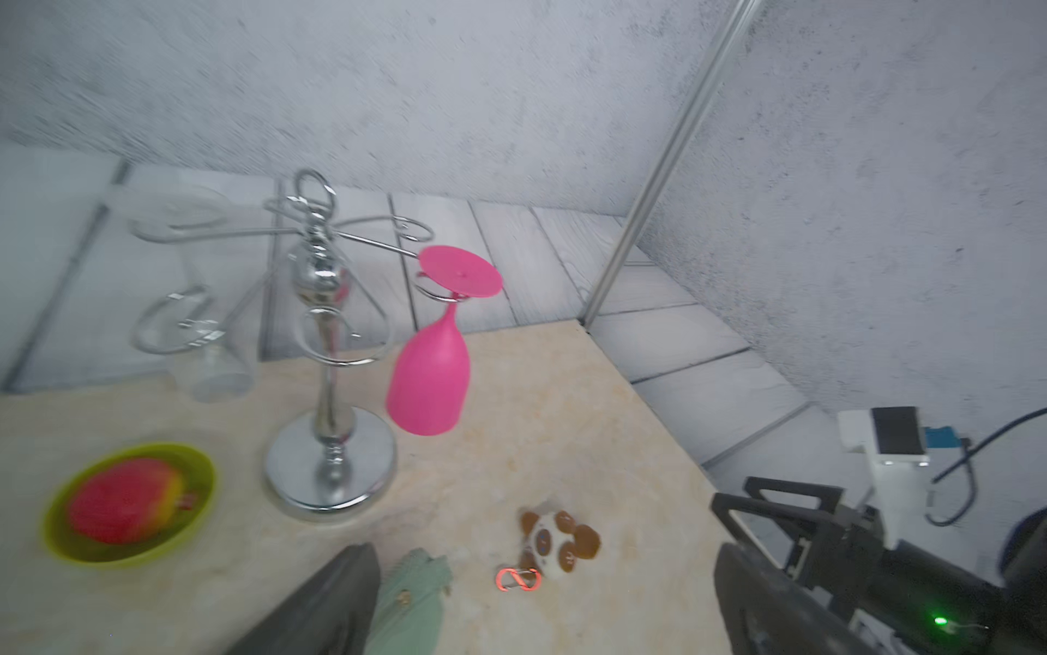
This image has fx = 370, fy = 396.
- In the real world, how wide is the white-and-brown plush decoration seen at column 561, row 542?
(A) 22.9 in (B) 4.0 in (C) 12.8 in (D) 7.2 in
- (B)
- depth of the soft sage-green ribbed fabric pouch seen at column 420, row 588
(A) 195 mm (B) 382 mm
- (B)
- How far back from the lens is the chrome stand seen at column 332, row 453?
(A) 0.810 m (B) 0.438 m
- (B)
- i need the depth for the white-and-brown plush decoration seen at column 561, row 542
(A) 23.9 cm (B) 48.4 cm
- (B)
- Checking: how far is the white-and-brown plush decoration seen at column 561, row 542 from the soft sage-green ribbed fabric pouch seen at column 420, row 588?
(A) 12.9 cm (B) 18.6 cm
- (B)
